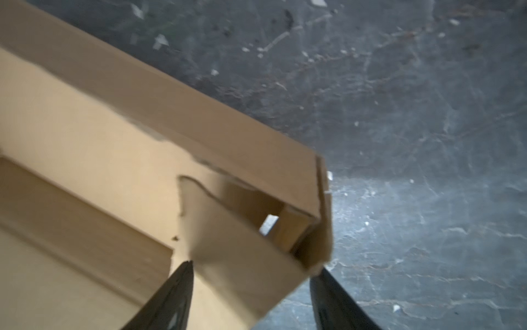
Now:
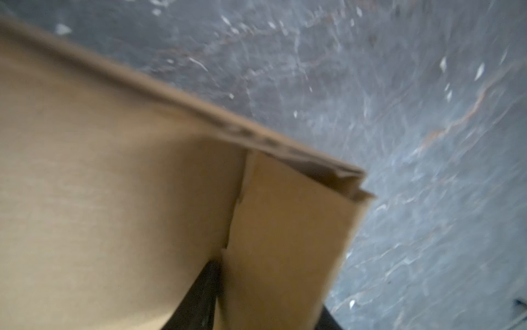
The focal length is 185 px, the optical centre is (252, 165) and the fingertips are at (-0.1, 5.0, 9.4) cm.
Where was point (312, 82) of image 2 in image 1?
[379, 96]
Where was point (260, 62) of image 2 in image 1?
[328, 82]
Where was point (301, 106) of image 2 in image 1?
[363, 117]
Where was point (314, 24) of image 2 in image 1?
[389, 43]
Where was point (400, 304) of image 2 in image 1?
out of view
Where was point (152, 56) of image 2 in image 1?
[253, 83]
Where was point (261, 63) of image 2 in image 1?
[330, 83]
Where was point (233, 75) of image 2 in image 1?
[305, 92]
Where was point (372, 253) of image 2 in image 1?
[433, 271]
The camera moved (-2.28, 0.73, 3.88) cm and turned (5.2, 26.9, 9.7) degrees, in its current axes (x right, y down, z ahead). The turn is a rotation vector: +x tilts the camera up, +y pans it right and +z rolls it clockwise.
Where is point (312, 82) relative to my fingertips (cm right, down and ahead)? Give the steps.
Match in image 1: (379, 96)
Lens distortion: small
Without the rotation = (379, 96) rotated by (-5.2, -26.9, -9.7) degrees = (266, 114)
Shift in x = 266 - 312 = -46 px
Pixels from centre = 266 - 252 = 14 px
Depth = (focal length * move right - pixels from centre * move ahead) / shift = (185 * (-2.28) - 14 * 3.88) / (-46) = (-421.8 - 54.32) / (-46) = -476.12 / (-46) = 10.4 cm
Right of the camera ≈ 3.4 cm
Down from the camera ≈ -4.3 cm
From the fingertips = (right, down, depth) - fingertips = (3.4, -4.3, 10.4) - (-0.1, 5.0, 9.4) = (3.5, -9.3, 1.0) cm
If I closed now, would that point be between the fingertips? no
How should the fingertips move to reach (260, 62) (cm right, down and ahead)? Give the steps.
Match in image 1: (328, 82)
Lens distortion: small
Without the rotation = (328, 82) rotated by (-5.2, -26.9, -9.7) degrees = (224, 102)
Shift in y = 102 - 62 = 40 px
Pixels from centre = 102 - 165 = -63 px
Depth = (focal length * move down - pixels from centre * move ahead) / shift = (185 * 0.73 - (-63) * 3.88) / 40 = (135.05 - (-244.44)) / 40 = 379.49 / 40 = 9.5 cm
Right of the camera ≈ 0.4 cm
Down from the camera ≈ -4.9 cm
From the fingertips = (right, down, depth) - fingertips = (0.4, -4.9, 9.5) - (-0.1, 5.0, 9.4) = (0.5, -9.9, 0.1) cm
If I closed now, would that point be between the fingertips? no
